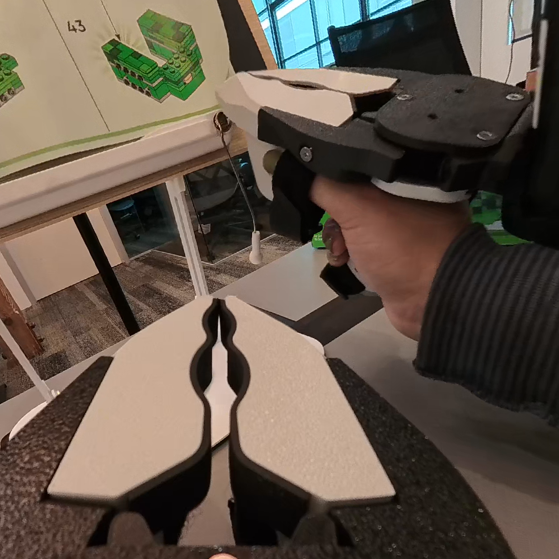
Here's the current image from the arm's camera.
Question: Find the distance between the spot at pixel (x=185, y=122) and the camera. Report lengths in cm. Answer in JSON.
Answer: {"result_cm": 22.6}

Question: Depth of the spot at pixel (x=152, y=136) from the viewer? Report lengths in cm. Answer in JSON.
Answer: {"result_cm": 20.4}

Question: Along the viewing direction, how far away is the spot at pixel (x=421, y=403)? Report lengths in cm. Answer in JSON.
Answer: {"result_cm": 21.2}

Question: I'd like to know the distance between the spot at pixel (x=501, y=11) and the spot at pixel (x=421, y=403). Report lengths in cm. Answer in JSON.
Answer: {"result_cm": 459.6}

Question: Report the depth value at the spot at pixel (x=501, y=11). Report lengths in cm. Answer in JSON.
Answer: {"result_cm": 380.2}

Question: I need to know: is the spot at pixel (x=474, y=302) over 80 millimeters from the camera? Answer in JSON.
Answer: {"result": true}

